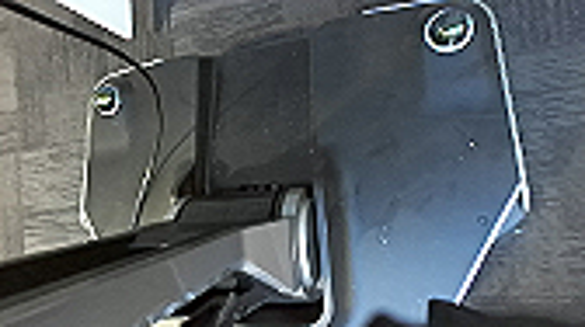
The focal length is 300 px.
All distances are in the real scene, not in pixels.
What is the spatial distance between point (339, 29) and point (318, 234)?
0.289m

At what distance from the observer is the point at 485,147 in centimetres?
35.6

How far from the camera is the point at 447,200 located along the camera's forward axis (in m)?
0.362

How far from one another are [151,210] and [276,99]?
267 mm

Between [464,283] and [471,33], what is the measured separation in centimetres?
30.0

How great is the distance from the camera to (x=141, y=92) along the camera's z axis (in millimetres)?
526

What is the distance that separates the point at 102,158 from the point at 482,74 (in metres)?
0.588

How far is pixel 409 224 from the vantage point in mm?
370

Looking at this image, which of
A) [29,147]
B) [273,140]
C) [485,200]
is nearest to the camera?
[485,200]

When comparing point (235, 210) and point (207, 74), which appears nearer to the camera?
point (235, 210)

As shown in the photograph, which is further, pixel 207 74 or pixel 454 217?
pixel 207 74

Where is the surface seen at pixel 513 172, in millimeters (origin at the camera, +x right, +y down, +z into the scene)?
(262, 7, 344)

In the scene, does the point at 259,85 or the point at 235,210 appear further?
the point at 259,85

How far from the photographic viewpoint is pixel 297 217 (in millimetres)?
343

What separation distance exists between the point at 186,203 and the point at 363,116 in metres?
0.258

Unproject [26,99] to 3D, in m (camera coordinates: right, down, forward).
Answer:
(-0.852, -0.222, 0.996)

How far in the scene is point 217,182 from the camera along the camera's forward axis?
1.618ft

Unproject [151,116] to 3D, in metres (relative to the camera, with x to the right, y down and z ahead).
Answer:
(-0.224, -0.084, 0.511)

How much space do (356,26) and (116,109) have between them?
1.383ft

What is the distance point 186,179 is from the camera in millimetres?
472

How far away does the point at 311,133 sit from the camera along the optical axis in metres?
0.439

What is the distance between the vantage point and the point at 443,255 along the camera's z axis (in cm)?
35.5

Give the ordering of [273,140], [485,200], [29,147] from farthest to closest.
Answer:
1. [29,147]
2. [273,140]
3. [485,200]
